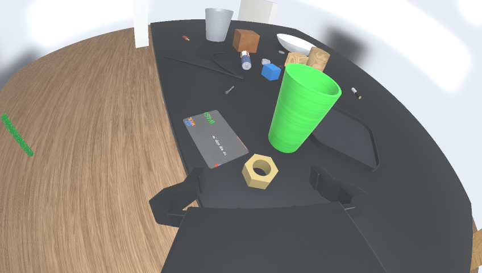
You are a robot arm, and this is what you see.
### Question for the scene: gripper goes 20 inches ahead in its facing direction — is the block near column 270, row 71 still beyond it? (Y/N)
N

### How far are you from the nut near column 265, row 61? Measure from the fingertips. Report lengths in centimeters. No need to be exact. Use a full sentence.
The distance separating the nut near column 265, row 61 from the fingertips is 32 centimeters.

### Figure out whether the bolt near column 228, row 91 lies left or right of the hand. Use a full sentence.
To grasp the bolt near column 228, row 91, the jaws have to slide left.

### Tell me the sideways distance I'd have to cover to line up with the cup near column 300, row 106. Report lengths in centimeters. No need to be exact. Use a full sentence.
The side offset from the fingertips to the cup near column 300, row 106 works out to 4 centimeters right.

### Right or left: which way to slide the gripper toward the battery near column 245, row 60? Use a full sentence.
The lateral correction needed for the battery near column 245, row 60 is to the left.

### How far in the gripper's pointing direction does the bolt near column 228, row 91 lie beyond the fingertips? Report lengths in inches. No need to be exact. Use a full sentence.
The along-axis distance from the fingertips to the bolt near column 228, row 91 works out to 6 inches.

